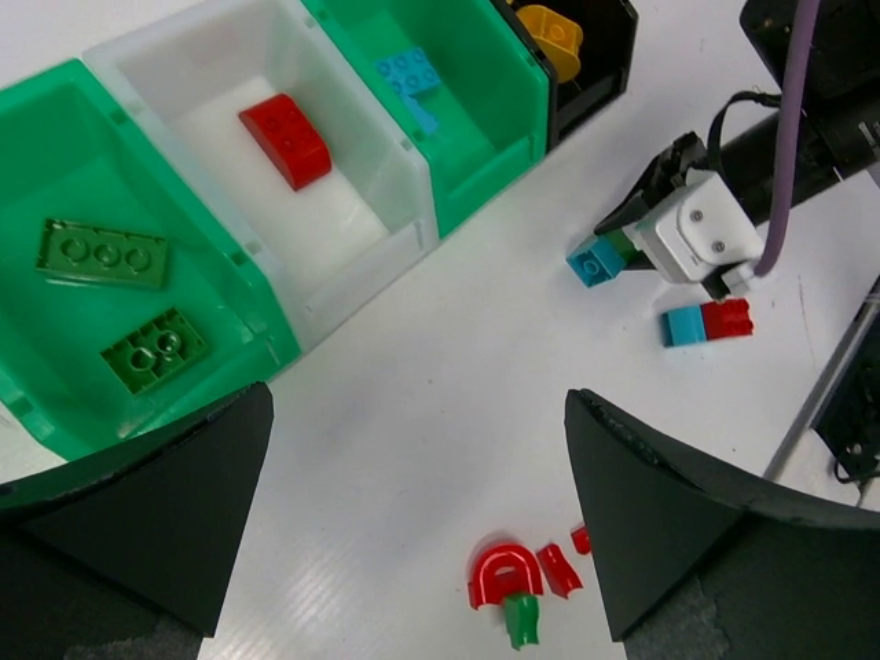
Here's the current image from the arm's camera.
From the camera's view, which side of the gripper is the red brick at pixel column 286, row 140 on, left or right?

left

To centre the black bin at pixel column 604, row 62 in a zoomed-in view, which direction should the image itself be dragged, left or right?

left

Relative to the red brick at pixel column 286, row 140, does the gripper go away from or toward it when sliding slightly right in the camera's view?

away from

